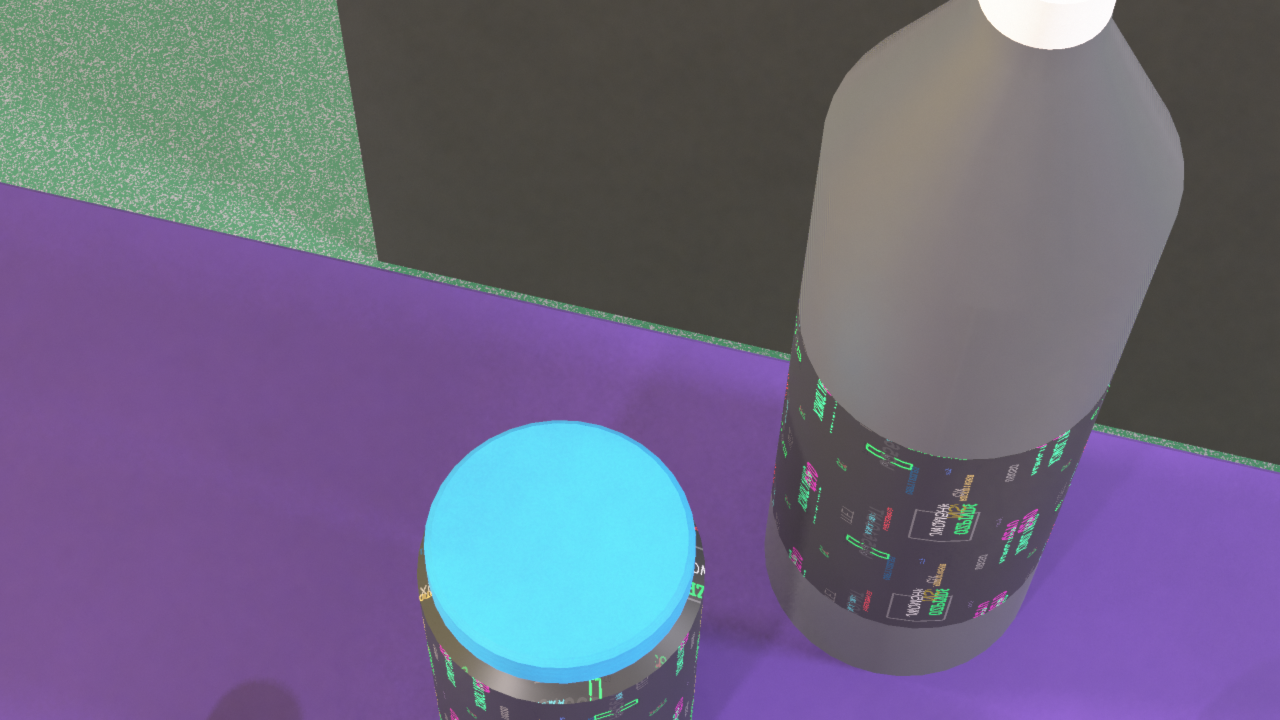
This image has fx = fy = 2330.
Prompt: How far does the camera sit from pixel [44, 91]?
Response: 160.3 cm, roughly.

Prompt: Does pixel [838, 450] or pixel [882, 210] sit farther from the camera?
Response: My answer is pixel [838, 450].

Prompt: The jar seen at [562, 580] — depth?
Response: The camera is 61.8 cm from the jar seen at [562, 580].

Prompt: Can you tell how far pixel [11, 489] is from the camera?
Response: The depth is 77.6 cm.

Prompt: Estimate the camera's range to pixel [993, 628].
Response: It's roughly 73.6 cm from the lens.

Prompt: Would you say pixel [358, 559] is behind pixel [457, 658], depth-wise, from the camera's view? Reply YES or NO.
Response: YES

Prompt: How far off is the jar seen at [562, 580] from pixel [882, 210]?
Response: About 14.1 cm apart.

